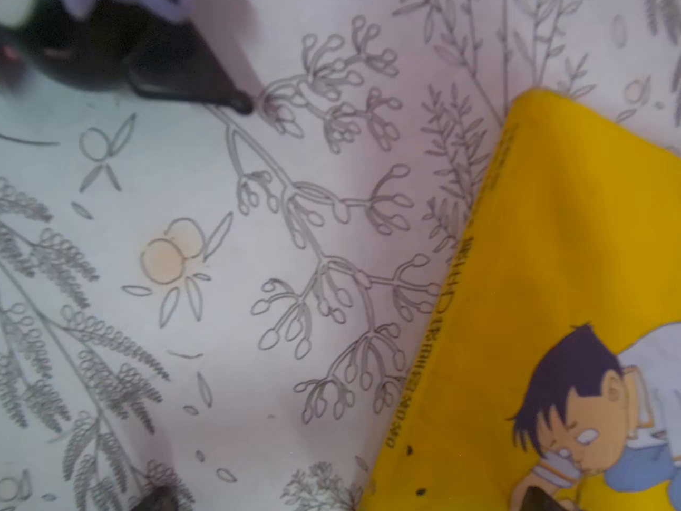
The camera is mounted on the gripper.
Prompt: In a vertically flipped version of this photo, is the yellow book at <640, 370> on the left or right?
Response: right

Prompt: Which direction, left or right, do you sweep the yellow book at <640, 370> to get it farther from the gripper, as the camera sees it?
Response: right

